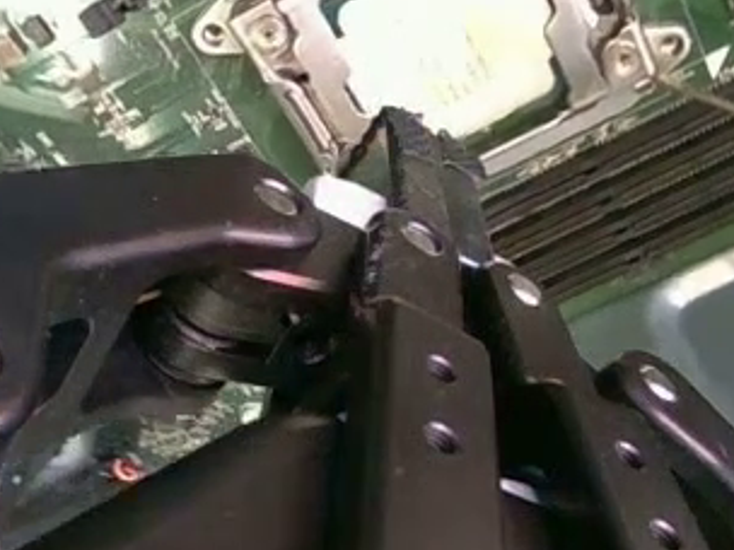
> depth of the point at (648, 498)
Looking through the camera, the point at (648, 498) is about 0.089 m away.
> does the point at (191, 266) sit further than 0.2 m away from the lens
No
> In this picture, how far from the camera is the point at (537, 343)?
The point at (537, 343) has a depth from the camera of 0.114 m.
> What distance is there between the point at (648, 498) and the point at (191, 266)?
A string stretched from the point at (648, 498) to the point at (191, 266) would measure 0.050 m.
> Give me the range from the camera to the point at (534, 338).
From the viewpoint of this photo, the point at (534, 338) is 0.115 m away.
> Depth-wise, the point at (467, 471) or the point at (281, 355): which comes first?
When the point at (467, 471) and the point at (281, 355) are compared by distance to the camera, the closer is the point at (467, 471).
